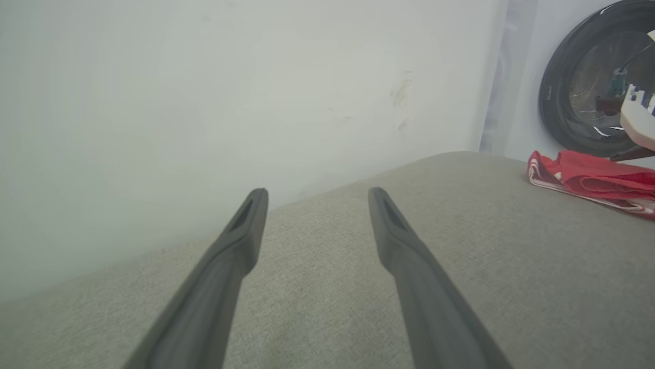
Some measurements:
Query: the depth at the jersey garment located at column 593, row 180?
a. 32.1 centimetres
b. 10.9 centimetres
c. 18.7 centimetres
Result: a. 32.1 centimetres
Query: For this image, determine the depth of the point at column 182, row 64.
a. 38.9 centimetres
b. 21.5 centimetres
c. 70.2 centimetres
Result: a. 38.9 centimetres
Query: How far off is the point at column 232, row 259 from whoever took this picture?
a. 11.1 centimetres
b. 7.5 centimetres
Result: b. 7.5 centimetres
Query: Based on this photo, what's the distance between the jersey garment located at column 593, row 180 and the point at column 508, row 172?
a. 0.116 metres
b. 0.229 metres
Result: a. 0.116 metres
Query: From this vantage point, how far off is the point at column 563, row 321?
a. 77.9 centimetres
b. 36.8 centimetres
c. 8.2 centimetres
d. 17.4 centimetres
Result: d. 17.4 centimetres
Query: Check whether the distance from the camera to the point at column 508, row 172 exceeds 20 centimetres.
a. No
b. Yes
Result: b. Yes
